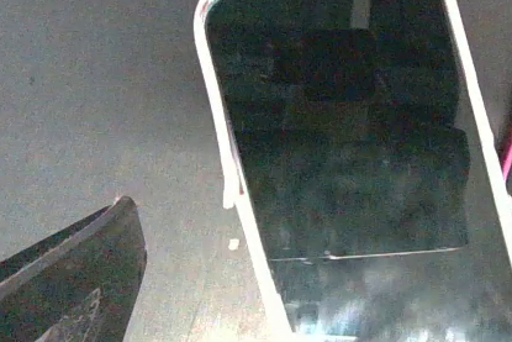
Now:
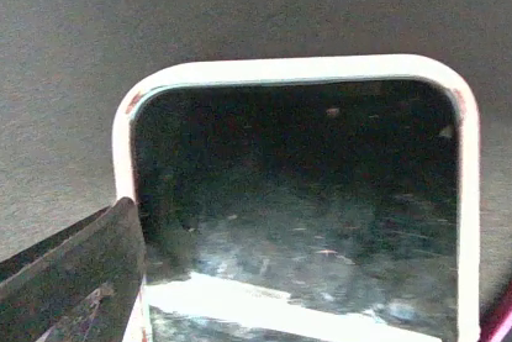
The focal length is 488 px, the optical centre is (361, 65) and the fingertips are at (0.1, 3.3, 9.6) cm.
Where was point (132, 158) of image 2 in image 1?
[212, 55]
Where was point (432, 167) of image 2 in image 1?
[428, 16]
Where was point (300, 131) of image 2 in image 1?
[326, 4]
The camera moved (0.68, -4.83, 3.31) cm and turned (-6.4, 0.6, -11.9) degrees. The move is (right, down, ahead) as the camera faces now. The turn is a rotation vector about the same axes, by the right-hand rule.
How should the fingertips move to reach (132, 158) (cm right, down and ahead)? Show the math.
Match in image 1: (212, 55)
Lens distortion: small
Without the rotation = (212, 55) rotated by (6.4, -0.6, 11.9) degrees = (216, -31)
Parallax in y = -31 − 158 = -189 px
Pixels from centre = -31 − 65 = -96 px
Depth = (focal length × move down − pixels from centre × move ahead) ÷ parallax = (488 × (-4.83) − (-96) × 3.31) ÷ (-189) = (-2357.04 − (-317.76)) ÷ (-189) = -2039.28 ÷ (-189) = 10.8 cm
Right of the camera = (x − centre x) × depth ÷ focal length = (132 − 361) × 10.8 ÷ 488 = -5.1 cm
Down from the camera = (y − centre y) × depth ÷ focal length = (158 − 65) × 10.8 ÷ 488 = 2.1 cm
From the fingertips = (right, down, depth) − fingertips = (-5.1, 2.1, 10.8) − (0.1, 3.3, 9.6) = (-5.2, -1.2, 1.2) cm
Would the fingertips close on that exact spot? no
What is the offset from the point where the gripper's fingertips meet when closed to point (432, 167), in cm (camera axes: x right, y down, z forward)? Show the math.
Match in image 1: (428, 16)
Lens distortion: small
Without the rotation = (428, 16) rotated by (6.4, -0.6, 11.9) degrees = (438, -25)
Parallax in y = -25 − 167 = -192 px
Pixels from centre = -25 − 65 = -90 px
Depth = (focal length × move down − pixels from centre × move ahead) ÷ parallax = (488 × (-4.83) − (-90) × 3.31) ÷ (-192) = (-2357.04 − (-297.9)) ÷ (-192) = -2059.14 ÷ (-192) = 10.7 cm
Right of the camera = (x − centre x) × depth ÷ focal length = (432 − 361) × 10.7 ÷ 488 = 1.6 cm
Down from the camera = (y − centre y) × depth ÷ focal length = (167 − 65) × 10.7 ÷ 488 = 2.2 cm
From the fingertips = (right, down, depth) − fingertips = (1.6, 2.2, 10.7) − (0.1, 3.3, 9.6) = (1.5, -1.1, 1.1) cm
Would the fingertips close on that exact spot? no
